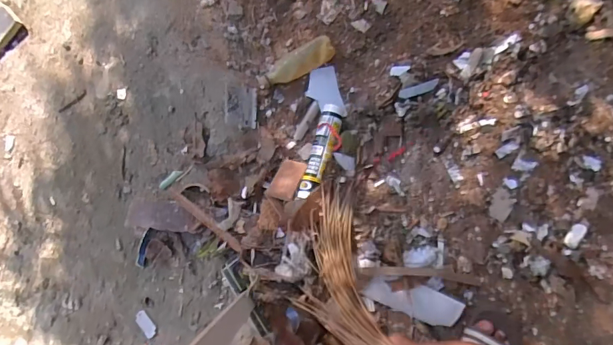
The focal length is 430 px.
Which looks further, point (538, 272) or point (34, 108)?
point (34, 108)

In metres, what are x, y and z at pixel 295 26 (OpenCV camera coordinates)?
(-0.026, -0.340, 1.002)

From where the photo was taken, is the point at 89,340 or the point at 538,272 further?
the point at 89,340

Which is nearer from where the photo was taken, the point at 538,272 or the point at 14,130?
the point at 538,272

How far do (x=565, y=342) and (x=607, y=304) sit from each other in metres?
0.118

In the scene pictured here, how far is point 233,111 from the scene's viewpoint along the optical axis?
3.169 feet

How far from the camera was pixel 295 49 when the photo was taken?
3.195 feet

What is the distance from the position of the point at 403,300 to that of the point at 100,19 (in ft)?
3.075

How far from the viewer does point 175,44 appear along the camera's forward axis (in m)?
0.968

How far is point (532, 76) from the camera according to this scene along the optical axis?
3.168 ft

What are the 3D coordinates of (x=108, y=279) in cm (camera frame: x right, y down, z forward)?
(-45.6, 24.6, 99.1)

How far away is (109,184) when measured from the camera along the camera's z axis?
1000 millimetres

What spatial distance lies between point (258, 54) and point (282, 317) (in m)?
0.580

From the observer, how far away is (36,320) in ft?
3.424

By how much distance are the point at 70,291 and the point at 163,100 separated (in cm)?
50.5

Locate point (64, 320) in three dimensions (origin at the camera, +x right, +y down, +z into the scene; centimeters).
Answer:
(-57.7, 35.3, 102.6)

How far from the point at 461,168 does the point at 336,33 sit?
41.9 centimetres

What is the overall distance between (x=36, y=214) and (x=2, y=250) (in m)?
0.137

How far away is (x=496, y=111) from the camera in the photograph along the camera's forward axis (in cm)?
95.4

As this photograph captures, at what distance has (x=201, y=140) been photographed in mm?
953

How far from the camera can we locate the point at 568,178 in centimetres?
92.4
